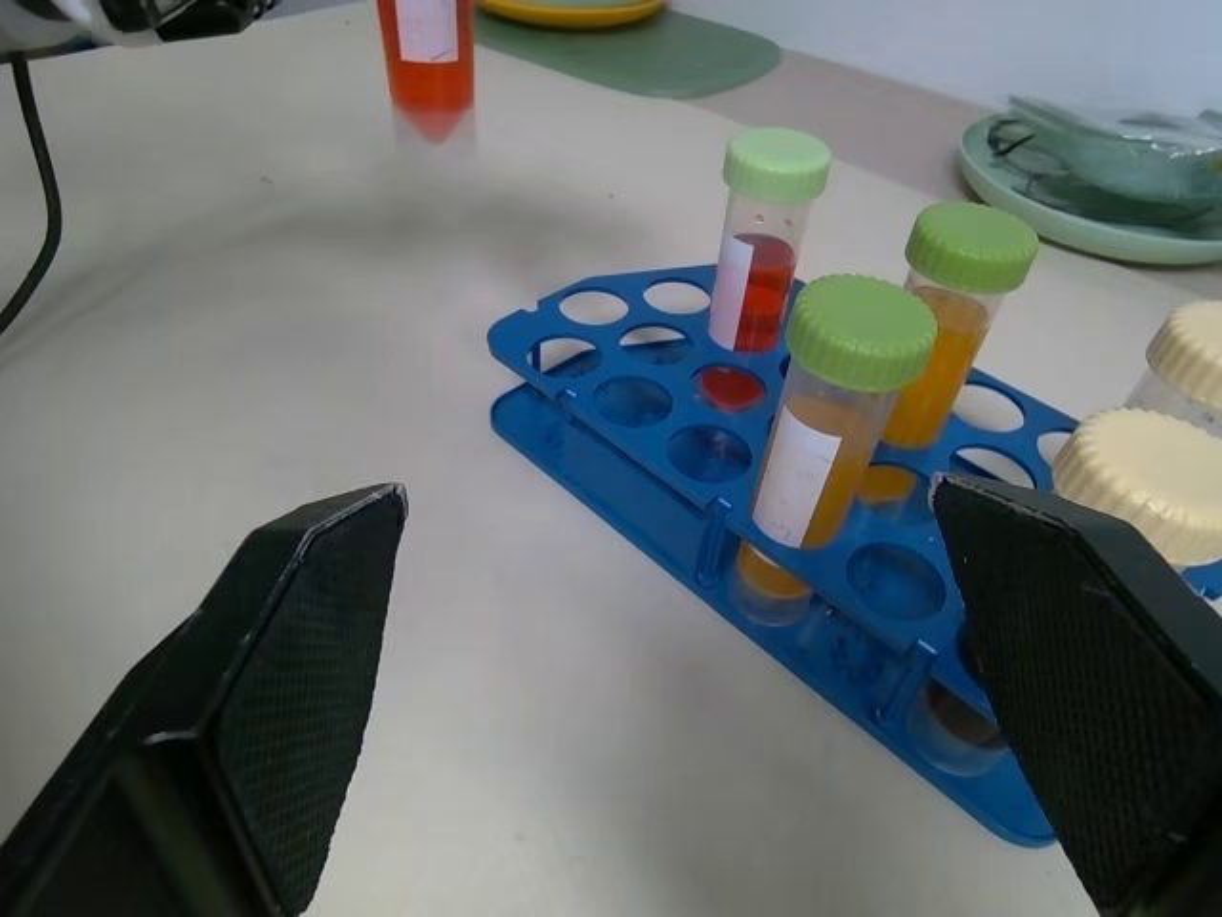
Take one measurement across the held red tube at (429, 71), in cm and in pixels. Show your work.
True span ~ 2.8 cm
Edge pixels: (389, 73), (474, 70)
Span in pixels = sqrt((474 - 389)**2 + (73 - 70)**2) = 85 px
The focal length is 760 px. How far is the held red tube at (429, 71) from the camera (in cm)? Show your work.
Distance from the camera = focal length * true span / span in pixels = 760 * 2.8 / 85 = 25.0 cm
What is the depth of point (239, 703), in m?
0.059
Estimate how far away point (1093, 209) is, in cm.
46.9
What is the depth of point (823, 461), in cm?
19.8
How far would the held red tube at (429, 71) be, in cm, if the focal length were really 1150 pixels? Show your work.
Distance from the camera = focal length * true span / span in pixels = 1150 * 2.8 / 85 = 37.9 cm
